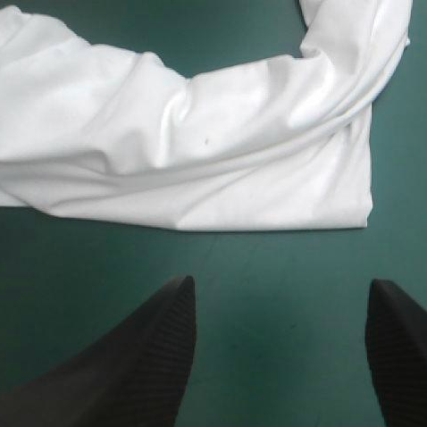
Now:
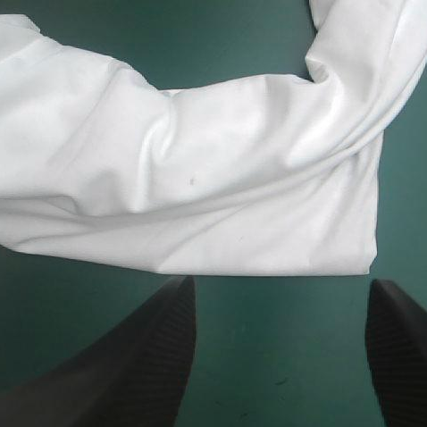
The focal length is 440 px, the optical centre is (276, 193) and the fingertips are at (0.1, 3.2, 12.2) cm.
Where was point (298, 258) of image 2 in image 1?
[303, 212]
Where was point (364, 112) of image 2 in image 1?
[352, 82]
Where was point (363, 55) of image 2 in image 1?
[348, 39]
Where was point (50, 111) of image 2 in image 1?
[83, 91]
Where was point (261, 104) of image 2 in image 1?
[264, 79]
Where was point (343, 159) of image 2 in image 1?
[338, 128]
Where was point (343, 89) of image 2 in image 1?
[333, 66]
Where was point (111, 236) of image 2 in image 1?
[134, 198]
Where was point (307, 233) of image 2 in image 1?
[310, 191]
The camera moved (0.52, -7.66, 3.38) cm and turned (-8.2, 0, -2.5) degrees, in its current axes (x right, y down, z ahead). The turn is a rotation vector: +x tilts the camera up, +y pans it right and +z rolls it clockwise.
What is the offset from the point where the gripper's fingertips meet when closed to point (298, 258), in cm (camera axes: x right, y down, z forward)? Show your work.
Same point in image 1: (303, 212)
Lens distortion: small
Corrected for the turn = (303, 212) rotated by (8.2, 0, 2.5) degrees = (304, 150)
Parallax in y = 150 − 258 = -108 px
Pixels from centre = 150 − 193 = -43 px
Depth = (focal length × move down − pixels from centre × move ahead) ÷ parallax = (440 × (-7.66) − (-43) × 3.38) ÷ (-108) = (-3370.4 − (-145.34)) ÷ (-108) = -3225.06 ÷ (-108) = 29.9 cm
Right of the camera = (x − centre x) × depth ÷ focal length = (298 − 276) × 29.9 ÷ 440 = 1.5 cm
Down from the camera = (y − centre y) × depth ÷ focal length = (258 − 193) × 29.9 ÷ 440 = 4.4 cm
Offset = (right, down, depth) − fingertips = (1.5, 4.4, 29.9) − (0.1, 3.2, 12.2) = (1.4, 1.2, 17.7) cm
Between the fingers? no
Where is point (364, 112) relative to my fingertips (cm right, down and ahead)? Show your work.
Same point in image 1: (352, 82)
Lens distortion: small
Corrected for the turn = (352, 82) rotated by (8.2, 0, 2.5) degrees = (362, 16)
Parallax in y = 16 − 112 = -96 px
Pixels from centre = 16 − 193 = -177 px
Depth = (focal length × move down − pixels from centre × move ahead) ÷ parallax = (440 × (-7.66) − (-177) × 3.38) ÷ (-96) = (-3370.4 − (-598.26)) ÷ (-96) = -2772.14 ÷ (-96) = 28.9 cm
Right of the camera = (x − centre x) × depth ÷ focal length = (364 − 276) × 28.9 ÷ 440 = 5.8 cm
Down from the camera = (y − centre y) × depth ÷ focal length = (112 − 193) × 28.9 ÷ 440 = -5.3 cm
Offset = (right, down, depth) − fingertips = (5.8, -5.3, 28.9) − (0.1, 3.2, 12.2) = (5.7, -8.5, 16.7) cm
Between the fingers? no
